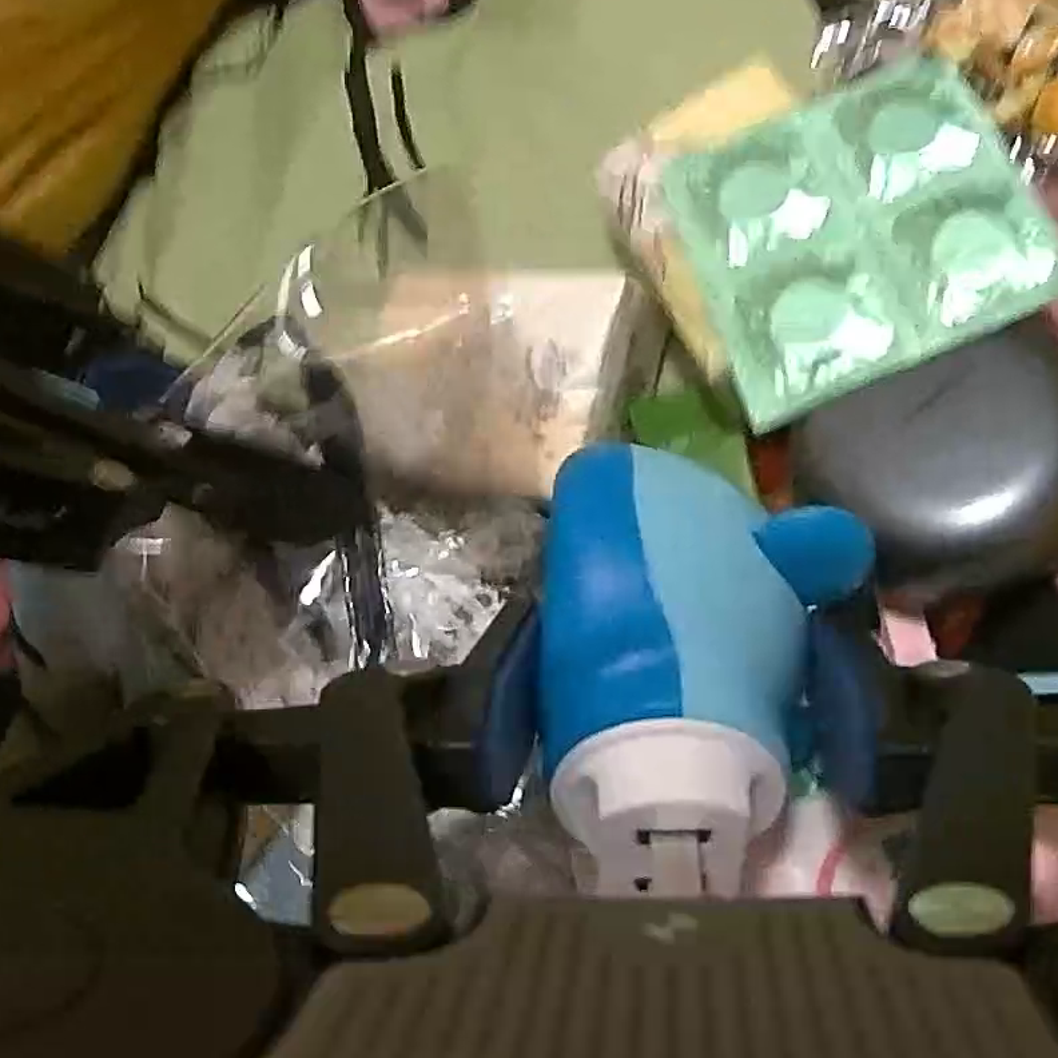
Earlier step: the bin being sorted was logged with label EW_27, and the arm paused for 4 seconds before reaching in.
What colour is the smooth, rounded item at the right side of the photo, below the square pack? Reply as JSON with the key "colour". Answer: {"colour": "dark grey"}
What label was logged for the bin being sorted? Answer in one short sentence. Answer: The bin was logged with label EW_27.
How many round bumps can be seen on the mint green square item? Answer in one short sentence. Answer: There are four round bumps on it.
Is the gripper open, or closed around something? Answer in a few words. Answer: Closed around an object.
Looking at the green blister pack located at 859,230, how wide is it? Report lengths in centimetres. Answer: 7.0 cm
